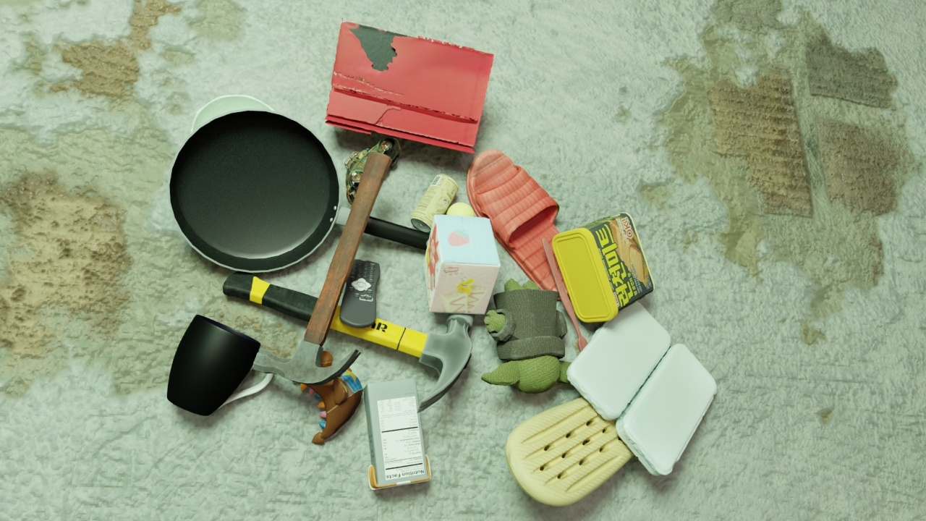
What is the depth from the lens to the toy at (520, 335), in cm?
88.9
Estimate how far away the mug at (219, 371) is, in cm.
79.0
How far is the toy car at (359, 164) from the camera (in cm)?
92.5
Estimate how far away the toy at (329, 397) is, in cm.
82.5
